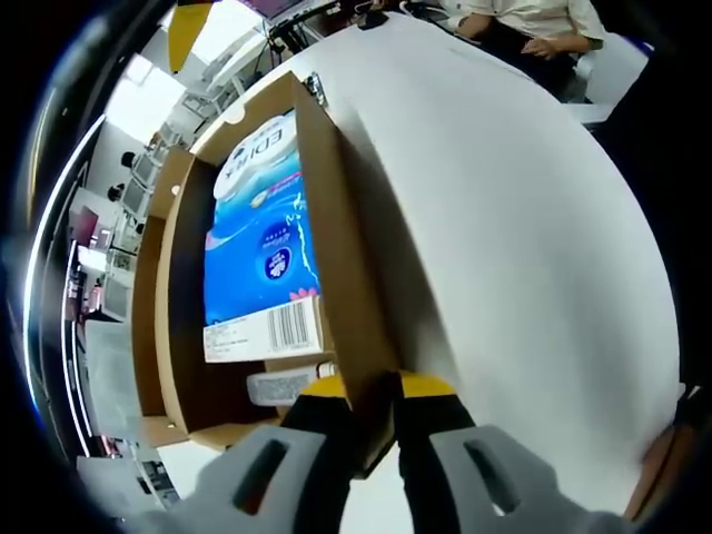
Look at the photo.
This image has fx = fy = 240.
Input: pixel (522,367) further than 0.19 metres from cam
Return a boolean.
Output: False
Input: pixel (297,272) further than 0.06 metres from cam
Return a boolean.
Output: True
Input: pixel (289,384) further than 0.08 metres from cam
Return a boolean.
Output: True
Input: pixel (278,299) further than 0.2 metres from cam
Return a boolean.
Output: False
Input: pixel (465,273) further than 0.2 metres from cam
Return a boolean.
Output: False
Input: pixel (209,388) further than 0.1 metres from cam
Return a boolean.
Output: True
